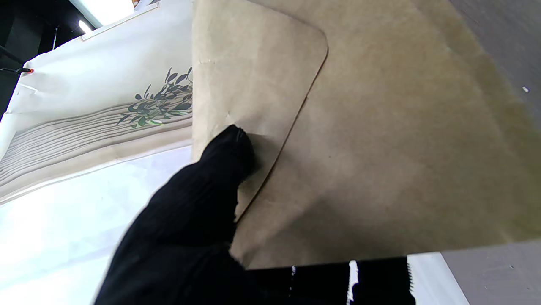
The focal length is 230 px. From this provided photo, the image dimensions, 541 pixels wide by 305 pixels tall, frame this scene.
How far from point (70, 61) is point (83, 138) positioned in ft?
1.865

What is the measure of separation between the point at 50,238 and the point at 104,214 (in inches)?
5.46

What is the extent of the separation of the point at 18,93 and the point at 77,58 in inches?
11.55

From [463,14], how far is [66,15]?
4.431m

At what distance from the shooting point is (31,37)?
8.958 feet

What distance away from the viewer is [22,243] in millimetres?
549

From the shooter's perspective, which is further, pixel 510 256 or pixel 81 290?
pixel 81 290

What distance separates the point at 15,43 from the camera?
2.550 meters

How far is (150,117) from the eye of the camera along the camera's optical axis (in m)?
0.747

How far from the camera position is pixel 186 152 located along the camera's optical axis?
62.5cm

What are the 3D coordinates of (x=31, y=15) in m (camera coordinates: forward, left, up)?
(2.714, 2.788, 1.707)

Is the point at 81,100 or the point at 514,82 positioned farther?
the point at 81,100

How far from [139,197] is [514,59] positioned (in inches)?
25.83

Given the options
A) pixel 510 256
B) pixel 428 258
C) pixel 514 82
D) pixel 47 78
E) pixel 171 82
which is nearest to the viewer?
pixel 514 82

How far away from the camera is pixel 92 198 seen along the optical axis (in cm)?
58.3

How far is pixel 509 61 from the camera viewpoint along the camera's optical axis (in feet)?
0.631

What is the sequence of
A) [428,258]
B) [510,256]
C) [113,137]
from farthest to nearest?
[113,137], [428,258], [510,256]

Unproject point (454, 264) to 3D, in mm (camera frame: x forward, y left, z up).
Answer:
(362, -307, -170)

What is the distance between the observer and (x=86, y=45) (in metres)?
1.046

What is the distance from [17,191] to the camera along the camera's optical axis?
65.2 centimetres

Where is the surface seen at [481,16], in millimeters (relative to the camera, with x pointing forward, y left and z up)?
(202, -197, 125)

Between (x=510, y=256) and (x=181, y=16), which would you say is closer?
(x=510, y=256)

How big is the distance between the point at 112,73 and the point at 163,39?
251mm
